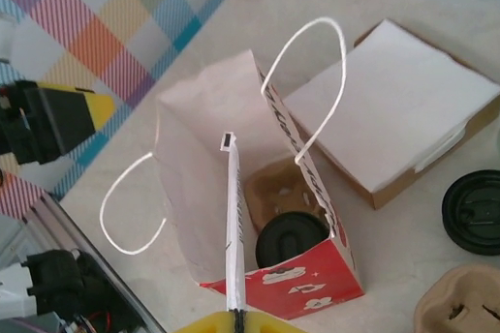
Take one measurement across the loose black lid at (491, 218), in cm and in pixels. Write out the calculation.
True size: about 9.4 cm
Edge pixels: (491, 169), (491, 255)
Apparent size = 255 - 169 = 86 px
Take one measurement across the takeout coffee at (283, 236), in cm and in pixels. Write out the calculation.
True size: about 8.0 cm
Edge pixels: (255, 251), (319, 219)
Apparent size = sqrt((319 - 255)^2 + (251 - 219)^2) = 72 px
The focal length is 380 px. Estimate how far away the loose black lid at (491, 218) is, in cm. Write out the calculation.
Depth = focal length * true size / apparent size = 380 * 9.4 / 86 = 41.5 cm
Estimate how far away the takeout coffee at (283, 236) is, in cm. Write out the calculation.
Depth = focal length * true size / apparent size = 380 * 8.0 / 72 = 42.2 cm
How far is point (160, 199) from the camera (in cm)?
68.7
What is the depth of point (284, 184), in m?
0.576
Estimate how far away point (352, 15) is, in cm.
67.3
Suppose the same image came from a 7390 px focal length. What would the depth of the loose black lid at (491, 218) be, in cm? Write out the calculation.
Depth = focal length * true size / apparent size = 7390 * 9.4 / 86 = 807.7 cm
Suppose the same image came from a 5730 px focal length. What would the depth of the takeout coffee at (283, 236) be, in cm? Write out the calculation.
Depth = focal length * true size / apparent size = 5730 * 8.0 / 72 = 636.7 cm
